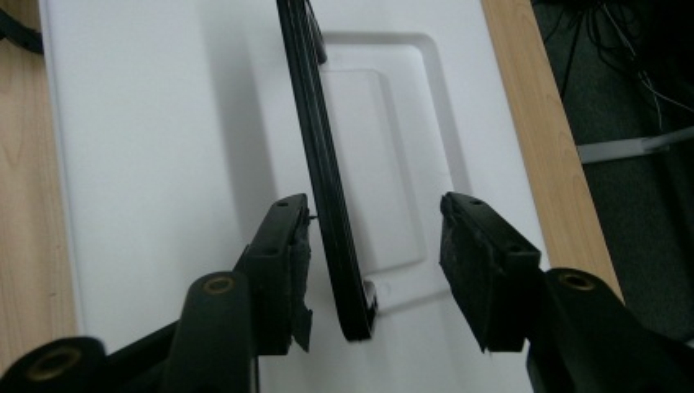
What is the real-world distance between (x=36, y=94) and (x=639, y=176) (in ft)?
5.698

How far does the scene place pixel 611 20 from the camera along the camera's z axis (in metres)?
1.420

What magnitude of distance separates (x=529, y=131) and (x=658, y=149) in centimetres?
146.0

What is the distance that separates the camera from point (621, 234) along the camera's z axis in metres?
1.272

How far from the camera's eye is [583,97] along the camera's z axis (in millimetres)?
1325

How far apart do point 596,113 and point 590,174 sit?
9.94 inches

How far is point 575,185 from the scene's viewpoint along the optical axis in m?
0.370

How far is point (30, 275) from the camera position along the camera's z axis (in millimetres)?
211

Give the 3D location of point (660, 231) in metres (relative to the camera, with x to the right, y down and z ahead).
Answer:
(1.196, 0.136, 1.345)

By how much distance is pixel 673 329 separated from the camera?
128.2 cm

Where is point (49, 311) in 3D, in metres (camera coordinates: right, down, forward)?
(-0.178, 0.070, 0.212)

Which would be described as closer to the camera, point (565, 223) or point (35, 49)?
point (35, 49)

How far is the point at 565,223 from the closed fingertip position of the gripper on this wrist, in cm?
32.5

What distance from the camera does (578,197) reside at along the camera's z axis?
369 millimetres

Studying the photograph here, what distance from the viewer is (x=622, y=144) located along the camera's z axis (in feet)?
4.340

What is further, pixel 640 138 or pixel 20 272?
pixel 640 138

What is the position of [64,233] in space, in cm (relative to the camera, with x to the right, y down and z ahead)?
(-17.6, 2.3, 22.0)

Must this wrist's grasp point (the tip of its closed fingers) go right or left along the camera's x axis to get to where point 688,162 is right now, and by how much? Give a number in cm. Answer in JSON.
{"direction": "right", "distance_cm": 140.5}

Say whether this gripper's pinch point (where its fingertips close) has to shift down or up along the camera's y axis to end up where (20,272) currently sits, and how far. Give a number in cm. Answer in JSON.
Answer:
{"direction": "down", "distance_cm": 3.9}

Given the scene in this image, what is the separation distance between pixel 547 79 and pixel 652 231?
135.8cm

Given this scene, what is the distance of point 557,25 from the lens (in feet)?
4.428

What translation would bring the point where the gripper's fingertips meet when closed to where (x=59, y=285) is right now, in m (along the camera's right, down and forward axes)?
(-0.184, 0.048, 0.103)

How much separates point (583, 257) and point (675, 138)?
1.316 meters

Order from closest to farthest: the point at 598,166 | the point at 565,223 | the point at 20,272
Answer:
the point at 20,272, the point at 565,223, the point at 598,166

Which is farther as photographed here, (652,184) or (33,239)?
(652,184)

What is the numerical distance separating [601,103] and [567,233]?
130.8 cm

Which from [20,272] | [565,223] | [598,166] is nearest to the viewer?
[20,272]
